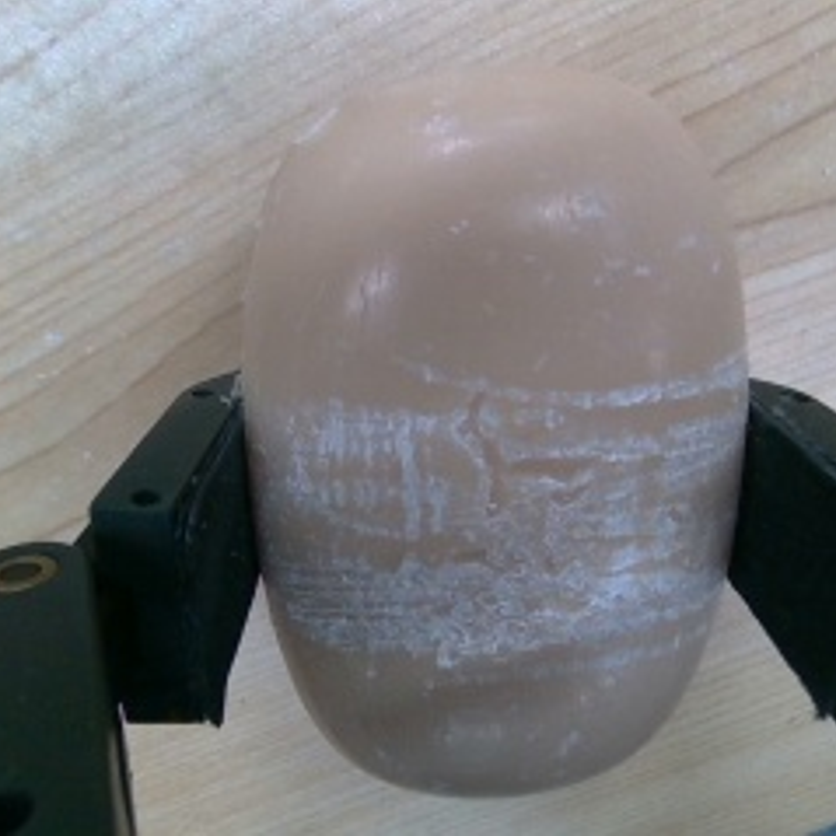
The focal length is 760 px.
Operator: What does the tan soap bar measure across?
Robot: 1.9 inches
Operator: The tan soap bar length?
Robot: 2.9 inches
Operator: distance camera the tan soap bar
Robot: 2.5 inches
